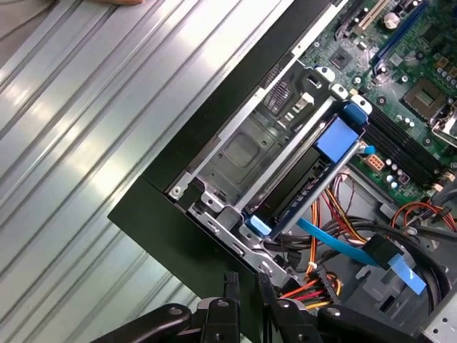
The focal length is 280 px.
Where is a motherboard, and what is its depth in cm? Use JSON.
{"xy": [389, 50], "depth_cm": 34.4}
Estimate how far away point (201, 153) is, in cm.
18.9
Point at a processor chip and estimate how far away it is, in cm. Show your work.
Location: (424, 98)
Edge pixels: (413, 87), (437, 109)
Size in the image = √((437 − 413)² + (109 − 87)²) = 33 px
Real size ≈ 4.0 cm
Depth = focal length × real size / size in the image = 280 × 4.0 / 33 = 33.9 cm
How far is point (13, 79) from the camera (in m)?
0.353
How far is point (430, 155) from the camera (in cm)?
34.0
